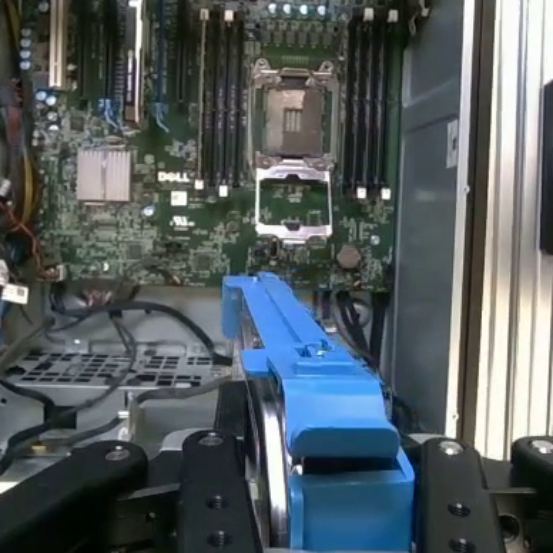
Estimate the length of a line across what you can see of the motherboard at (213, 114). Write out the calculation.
Physical span ≈ 31.1 cm
Endpoints: (33, 114), (396, 114)
Span in the image = 396 − 33 = 363 px
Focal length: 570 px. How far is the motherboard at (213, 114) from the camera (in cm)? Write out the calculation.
Depth = focal length × physical span / span in the image = 570 × 31.1 / 363 = 48.8 cm
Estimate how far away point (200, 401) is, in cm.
39.3
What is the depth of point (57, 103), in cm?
47.8
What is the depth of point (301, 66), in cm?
48.4
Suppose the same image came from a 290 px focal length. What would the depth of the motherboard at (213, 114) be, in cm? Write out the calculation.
Depth = focal length × physical span / span in the image = 290 × 31.1 / 363 = 24.8 cm
